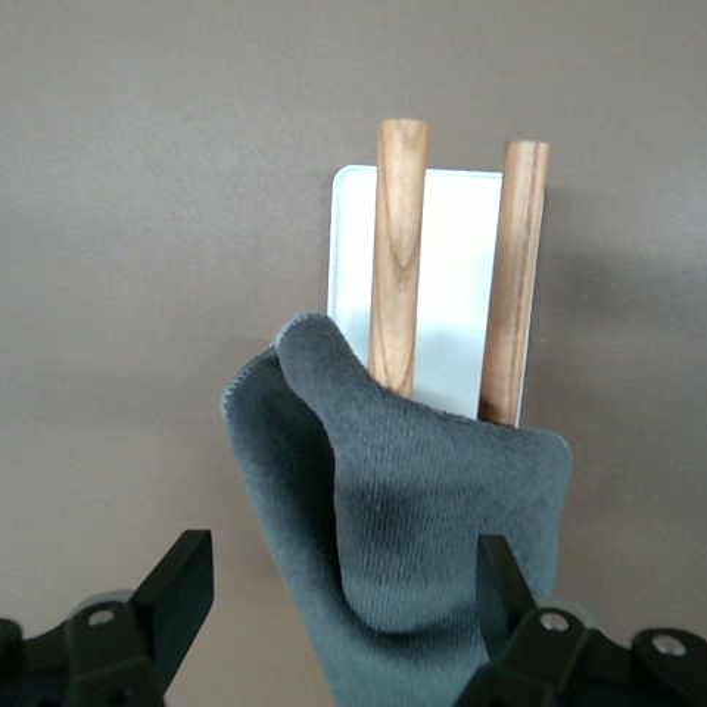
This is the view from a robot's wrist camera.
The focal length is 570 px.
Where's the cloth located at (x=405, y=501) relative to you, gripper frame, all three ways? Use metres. right 0.018, then up 0.017, then forward 0.015
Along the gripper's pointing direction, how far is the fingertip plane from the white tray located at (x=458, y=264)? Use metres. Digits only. 0.140
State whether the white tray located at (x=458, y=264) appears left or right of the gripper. right
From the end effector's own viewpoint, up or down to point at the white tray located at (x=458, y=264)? up
